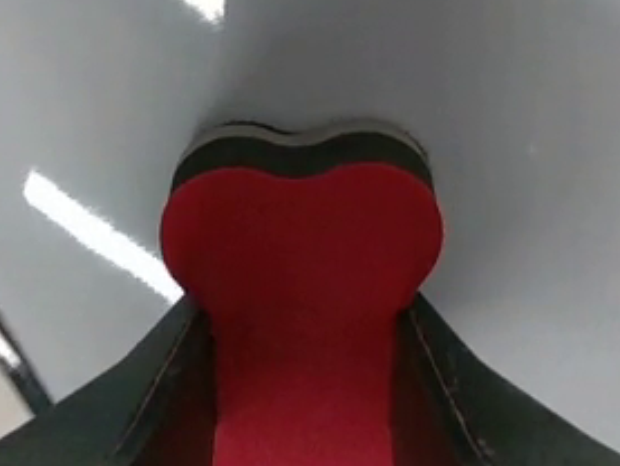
1. Could you work out the distance between the red eraser at (303, 231) and pixel (296, 162) (cm)?
1.0
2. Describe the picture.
A red, bone-shaped eraser is held between dark gripper fingers against a shiny grey-white surface with bright light reflections.
3. What's the distance from my viewpoint to the whiteboard at (553, 63) (cm)?
12.7
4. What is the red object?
It looks like a whiteboard eraser with a red top and a dark layer beneath.
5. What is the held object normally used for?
It is normally used for wiping marker off a whiteboard.
